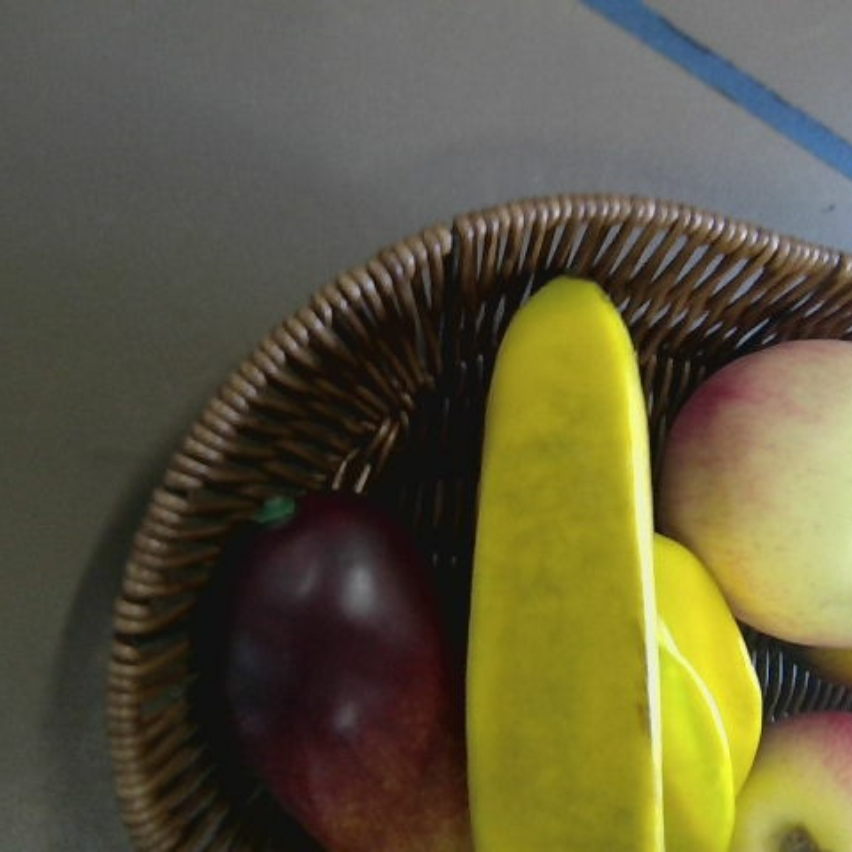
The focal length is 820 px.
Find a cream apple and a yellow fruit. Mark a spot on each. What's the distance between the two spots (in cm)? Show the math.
Cream apple: pixel (833, 480), depth ≈ 19.0 cm
Yellow fruit: pixel (565, 737), depth ≈ 15.1 cm
Gap across the image ≈ 8.1 cm
Depth gap = 19.0 - 15.1 = 3.9 cm
Distance = √(gap across the image² + depth gap²) = √(8.1² + 3.9²) = 9.0 cm
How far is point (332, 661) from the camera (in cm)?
17.3
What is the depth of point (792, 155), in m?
0.260
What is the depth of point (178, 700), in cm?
18.8
